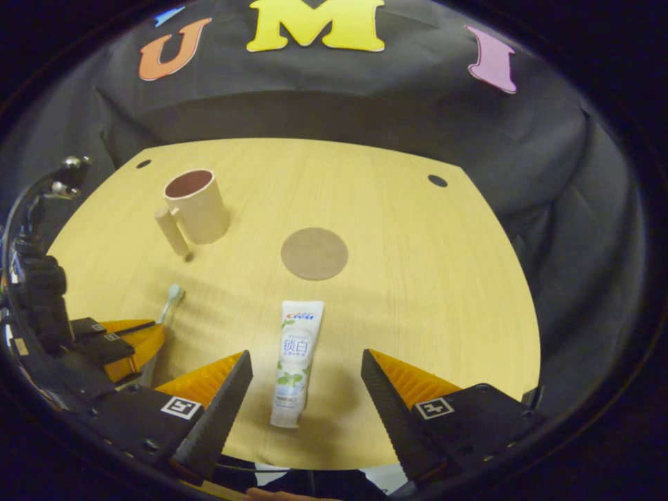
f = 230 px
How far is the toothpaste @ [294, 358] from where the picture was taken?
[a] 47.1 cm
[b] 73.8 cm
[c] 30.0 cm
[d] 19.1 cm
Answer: d
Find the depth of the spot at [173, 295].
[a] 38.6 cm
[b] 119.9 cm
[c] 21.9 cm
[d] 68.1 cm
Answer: c
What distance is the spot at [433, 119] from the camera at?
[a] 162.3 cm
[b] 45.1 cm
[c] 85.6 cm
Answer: b
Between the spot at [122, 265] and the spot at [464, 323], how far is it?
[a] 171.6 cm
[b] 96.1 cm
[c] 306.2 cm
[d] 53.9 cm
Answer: d
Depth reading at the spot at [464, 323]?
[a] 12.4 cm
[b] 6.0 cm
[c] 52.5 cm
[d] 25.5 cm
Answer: d
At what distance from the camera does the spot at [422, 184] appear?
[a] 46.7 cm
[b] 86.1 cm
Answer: a
